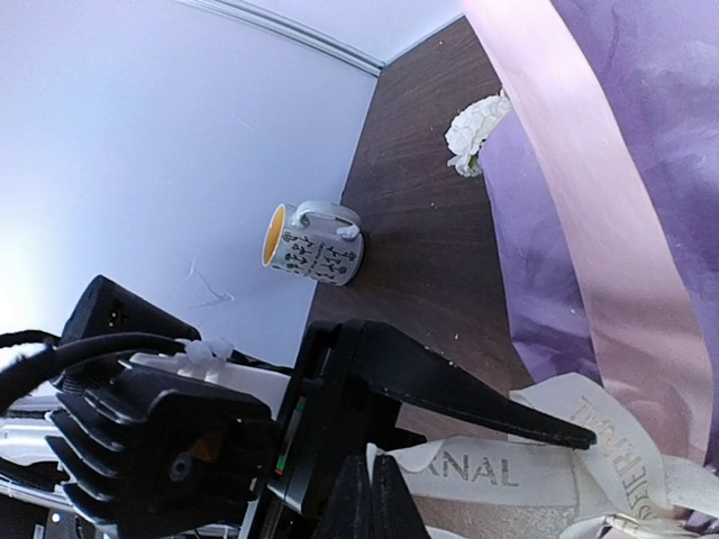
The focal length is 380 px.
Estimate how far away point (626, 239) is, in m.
0.092
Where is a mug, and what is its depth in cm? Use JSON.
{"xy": [316, 250], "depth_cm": 48.1}
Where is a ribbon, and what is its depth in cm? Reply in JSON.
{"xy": [494, 473], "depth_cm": 10.4}
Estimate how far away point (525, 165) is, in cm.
15.1
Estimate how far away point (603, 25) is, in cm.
9.5
